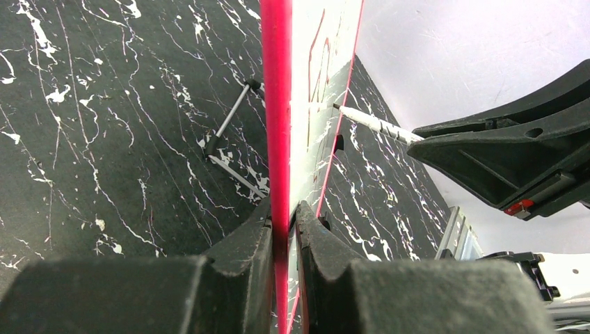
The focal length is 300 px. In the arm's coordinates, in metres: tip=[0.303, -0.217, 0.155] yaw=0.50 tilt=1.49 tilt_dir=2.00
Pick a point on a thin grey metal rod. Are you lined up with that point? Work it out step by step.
Thin grey metal rod: at (216, 160)
Going straight down, the gripper lands at: (168, 267)
Error right in the image ≈ 0.022 m
Error up in the image ≈ 0.112 m
Image right, in the arm's axes = (cos(yaw), sin(yaw)) = (cos(0.50), sin(0.50)) = (0.878, 0.479)
Image up, in the arm's axes = (-sin(yaw), cos(yaw)) = (-0.479, 0.878)
Move = error right × image right + error up × image up = 0.022 × (0.878, 0.479) + 0.112 × (-0.479, 0.878) = (-0.034, 0.109) m
Target = tip + move = (0.303, -0.217) + (-0.034, 0.109) = (0.269, -0.108) m
Distance to move = √((-0.034)² + 0.109²) = 0.114 m
Lined up (within 0.02 m)? 0.114 ≥ 0.02, so no
